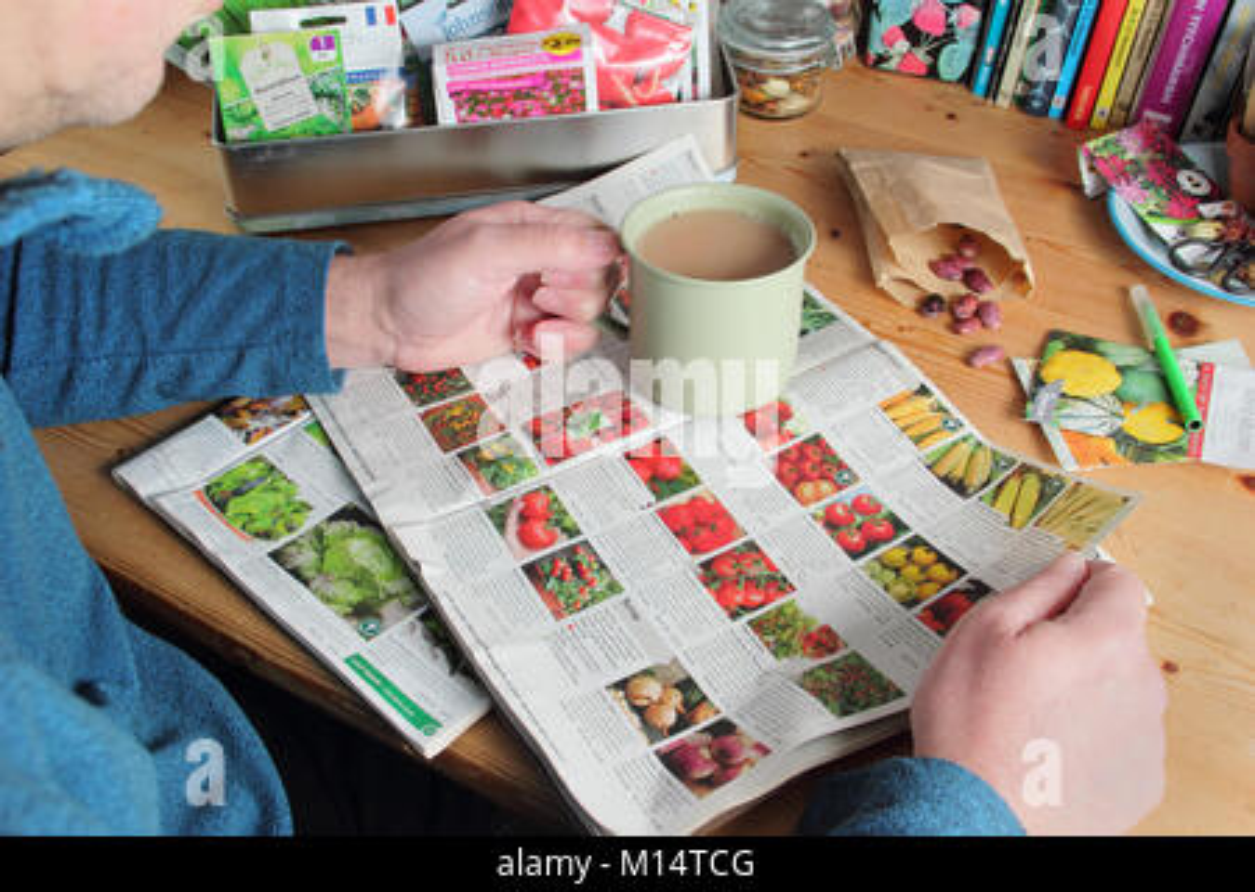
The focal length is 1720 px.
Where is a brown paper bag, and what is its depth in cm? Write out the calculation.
Pixel: (932, 221)
Opposite edges: (843, 168), (1030, 280)
Apparent size = sqrt((1030 - 843)^2 + (280 - 168)^2) = 218 px
True size ≈ 11.5 cm
Depth = focal length * true size / apparent size = 1720 * 11.5 / 218 = 90.7 cm
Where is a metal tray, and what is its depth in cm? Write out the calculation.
Pixel: (453, 165)
Opposite edges: (230, 193), (732, 126)
Apparent size = sqrt((732 - 230)^2 + (193 - 126)^2) = 506 px
True size ≈ 27.4 cm
Depth = focal length * true size / apparent size = 1720 * 27.4 / 506 = 93.1 cm
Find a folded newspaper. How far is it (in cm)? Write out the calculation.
Pixel: (640, 550)
Opposite edges: (121, 475), (1091, 550)
Apparent size = sqrt((1091 - 121)^2 + (550 - 475)^2) = 973 px
True size ≈ 43.7 cm
Depth = focal length * true size / apparent size = 1720 * 43.7 / 973 = 77.2 cm
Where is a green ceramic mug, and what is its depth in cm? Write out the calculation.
Pixel: (715, 316)
Opposite edges: (704, 413), (729, 185)
Apparent size = sqrt((729 - 704)^2 + (413 - 185)^2) = 229 px
True size ≈ 10.8 cm
Depth = focal length * true size / apparent size = 1720 * 10.8 / 229 = 81.1 cm
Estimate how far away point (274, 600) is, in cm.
76.0
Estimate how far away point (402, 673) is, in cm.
73.6
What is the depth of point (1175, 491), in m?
0.80
